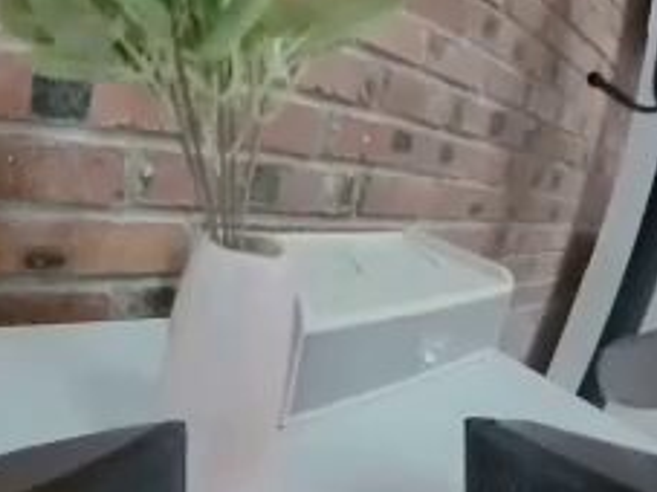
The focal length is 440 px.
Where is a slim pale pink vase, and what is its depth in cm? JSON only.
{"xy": [235, 302], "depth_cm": 16.2}
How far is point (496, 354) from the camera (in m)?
0.395
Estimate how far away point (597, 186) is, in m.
0.919
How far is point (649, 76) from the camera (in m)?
0.743
